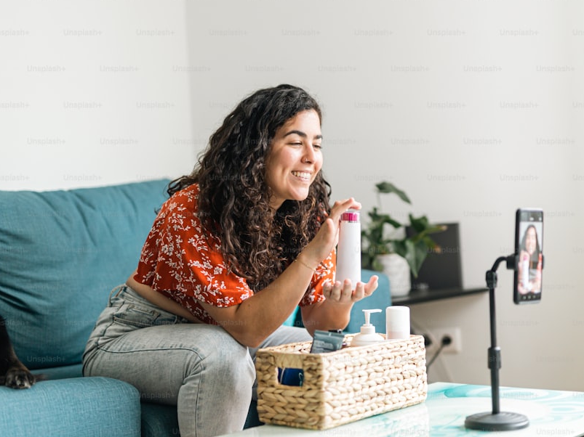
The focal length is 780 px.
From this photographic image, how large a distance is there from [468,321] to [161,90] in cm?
148

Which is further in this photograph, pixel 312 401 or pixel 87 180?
pixel 87 180

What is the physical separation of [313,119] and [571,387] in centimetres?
148

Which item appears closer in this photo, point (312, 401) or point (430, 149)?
point (312, 401)

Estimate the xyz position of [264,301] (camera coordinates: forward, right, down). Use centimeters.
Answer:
(159, -6, 17)

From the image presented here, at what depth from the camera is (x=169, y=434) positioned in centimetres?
164

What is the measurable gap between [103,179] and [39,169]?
28 cm

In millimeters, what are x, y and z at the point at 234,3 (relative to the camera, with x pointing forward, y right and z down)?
(3201, -235, -879)

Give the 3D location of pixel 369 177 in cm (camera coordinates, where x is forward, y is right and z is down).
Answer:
(299, 30, -16)

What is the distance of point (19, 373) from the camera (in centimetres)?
156

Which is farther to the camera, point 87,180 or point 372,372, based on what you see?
point 87,180

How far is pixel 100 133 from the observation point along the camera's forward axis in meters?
2.83

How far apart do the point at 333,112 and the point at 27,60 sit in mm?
1133

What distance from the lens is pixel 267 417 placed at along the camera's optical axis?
1391 mm

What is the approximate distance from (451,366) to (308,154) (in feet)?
4.64

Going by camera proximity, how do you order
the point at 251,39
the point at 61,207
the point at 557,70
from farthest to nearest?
1. the point at 251,39
2. the point at 557,70
3. the point at 61,207

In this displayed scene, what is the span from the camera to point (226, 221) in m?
1.67

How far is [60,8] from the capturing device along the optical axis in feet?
8.89

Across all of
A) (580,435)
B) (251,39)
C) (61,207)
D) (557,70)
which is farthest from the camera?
(251,39)

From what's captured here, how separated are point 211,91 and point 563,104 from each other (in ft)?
4.54

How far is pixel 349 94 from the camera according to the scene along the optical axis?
301 cm

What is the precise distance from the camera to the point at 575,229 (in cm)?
263

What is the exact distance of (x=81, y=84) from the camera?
2764 millimetres
